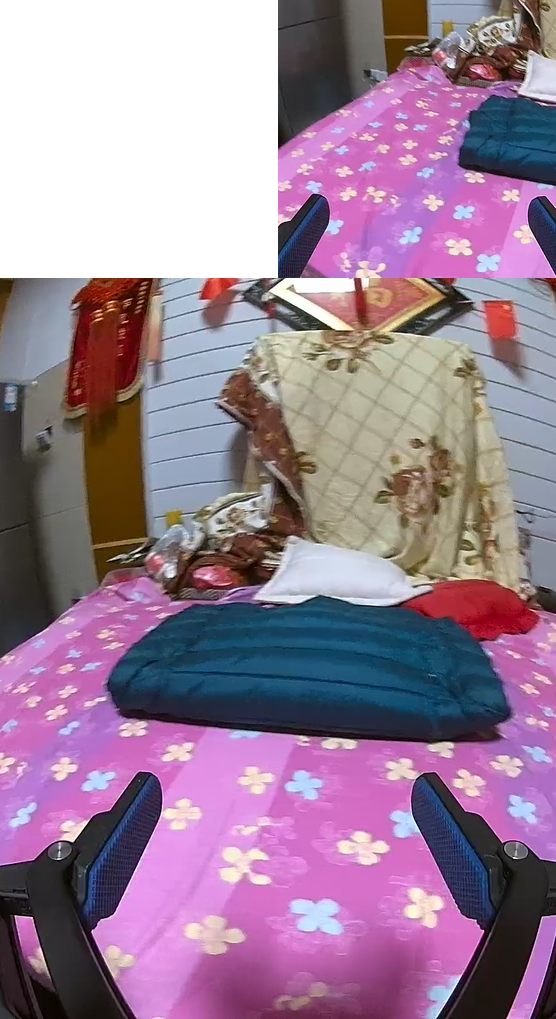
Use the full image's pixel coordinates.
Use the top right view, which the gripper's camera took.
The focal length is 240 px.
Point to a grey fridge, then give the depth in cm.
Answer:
(292, 7), 100.4 cm

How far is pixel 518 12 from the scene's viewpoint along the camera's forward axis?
3.216ft

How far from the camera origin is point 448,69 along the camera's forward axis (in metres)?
1.125

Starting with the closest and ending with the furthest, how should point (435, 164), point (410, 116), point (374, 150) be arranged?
point (435, 164)
point (374, 150)
point (410, 116)

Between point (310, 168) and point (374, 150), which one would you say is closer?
point (310, 168)

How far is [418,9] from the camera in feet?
4.397

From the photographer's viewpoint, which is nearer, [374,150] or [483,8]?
[374,150]

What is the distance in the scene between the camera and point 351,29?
166.9 cm

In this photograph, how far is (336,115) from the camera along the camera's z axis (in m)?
0.800

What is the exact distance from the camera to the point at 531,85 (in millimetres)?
847

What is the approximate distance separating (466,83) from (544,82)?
382 millimetres

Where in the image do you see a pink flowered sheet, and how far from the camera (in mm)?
(416,190), 478 mm

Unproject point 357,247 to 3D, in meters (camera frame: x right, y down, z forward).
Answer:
(-0.101, 0.180, 0.364)

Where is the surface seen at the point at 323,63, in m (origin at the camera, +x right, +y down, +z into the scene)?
(-0.582, -0.460, 1.357)

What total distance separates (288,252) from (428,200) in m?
0.395

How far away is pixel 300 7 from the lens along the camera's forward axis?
1.050m

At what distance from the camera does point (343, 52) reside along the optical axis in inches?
59.11

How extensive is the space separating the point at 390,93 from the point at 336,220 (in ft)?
1.902

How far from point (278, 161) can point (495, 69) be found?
3.175ft
